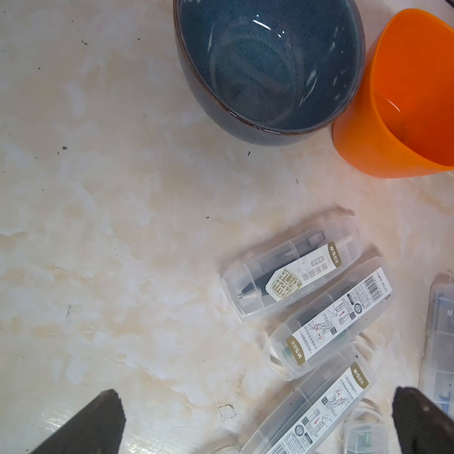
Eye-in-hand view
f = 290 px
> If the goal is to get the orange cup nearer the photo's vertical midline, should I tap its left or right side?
Right
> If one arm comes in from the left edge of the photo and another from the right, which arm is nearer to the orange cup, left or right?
Right
